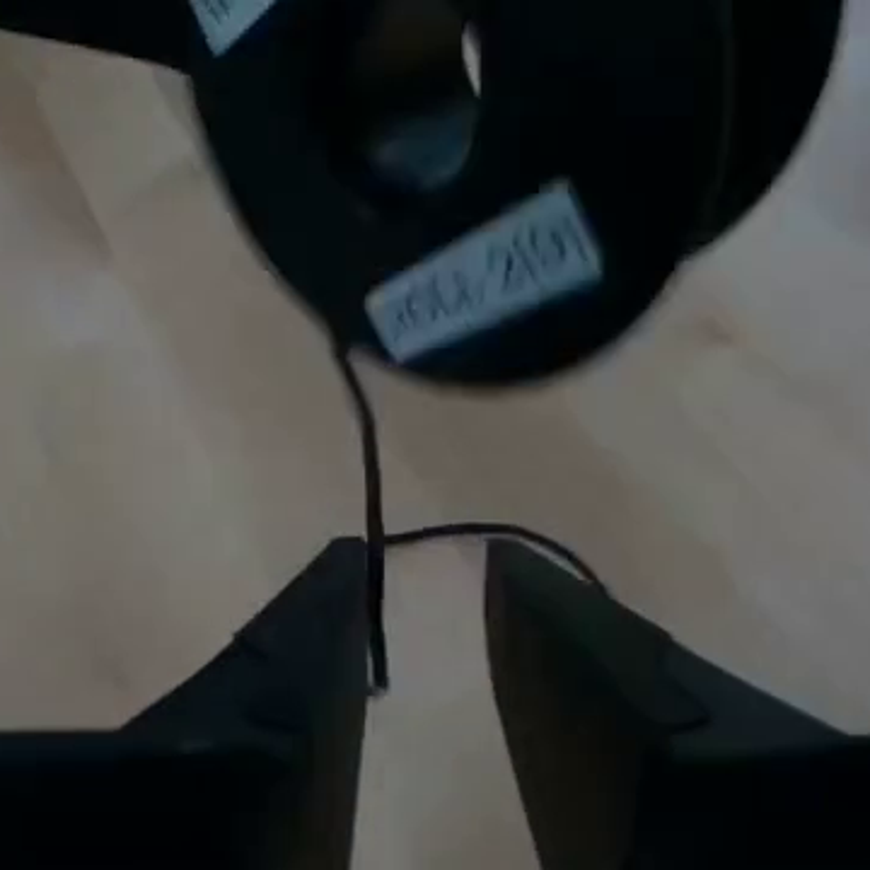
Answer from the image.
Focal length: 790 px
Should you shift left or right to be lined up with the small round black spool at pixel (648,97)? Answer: Right.
